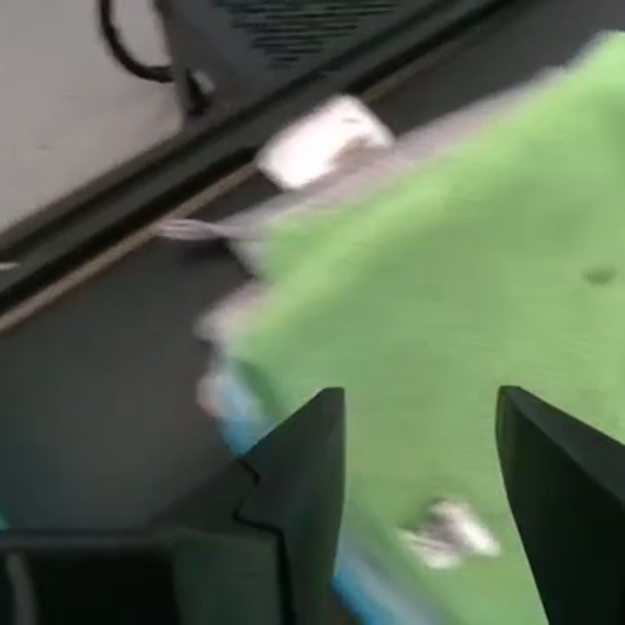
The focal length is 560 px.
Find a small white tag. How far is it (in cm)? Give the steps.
Location: (342, 129)
Endpoints: (259, 170), (374, 116)
Size in the image = √((374 − 259)² + (170 − 116)²) = 127 px
Actual size ≈ 5.8 cm
Depth = focal length × actual size / size in the image = 560 × 5.8 / 127 = 25.6 cm
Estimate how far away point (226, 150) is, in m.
0.230
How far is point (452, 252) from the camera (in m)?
0.161
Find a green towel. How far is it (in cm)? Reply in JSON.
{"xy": [620, 257], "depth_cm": 17.9}
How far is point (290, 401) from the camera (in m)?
0.149
